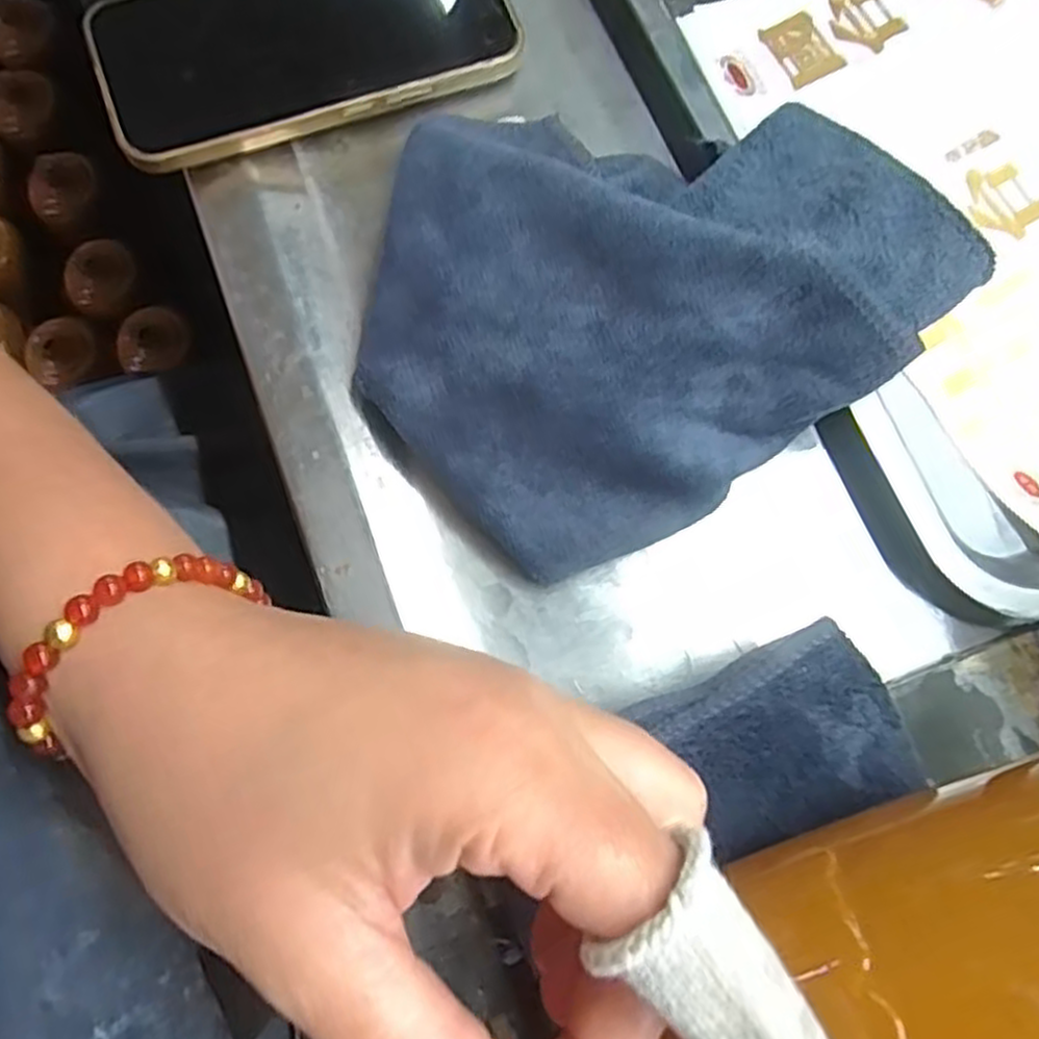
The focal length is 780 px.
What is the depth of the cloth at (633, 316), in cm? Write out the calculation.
Edge pixels: (375, 272), (993, 272)
Physical size ≈ 20.1 cm
Size in the image = 993 - 375 = 618 px
Distance = focal length × physical size / size in the image = 780 × 20.1 / 618 = 25.4 cm
